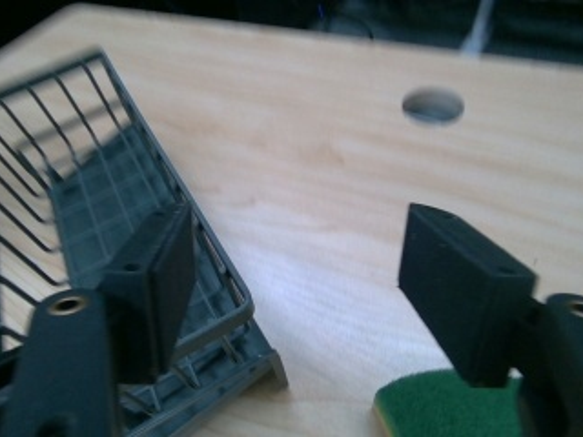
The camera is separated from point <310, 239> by 27.1 cm.
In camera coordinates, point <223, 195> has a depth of 30.5 cm.
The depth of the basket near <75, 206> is 28.9 cm.
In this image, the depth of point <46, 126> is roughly 38.5 cm.
